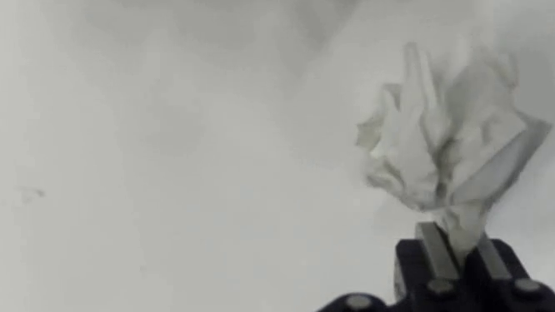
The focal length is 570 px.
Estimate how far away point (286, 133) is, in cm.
17.0
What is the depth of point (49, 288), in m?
0.199
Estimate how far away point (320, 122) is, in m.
0.169
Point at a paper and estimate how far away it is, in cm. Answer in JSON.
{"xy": [448, 139], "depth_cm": 14.9}
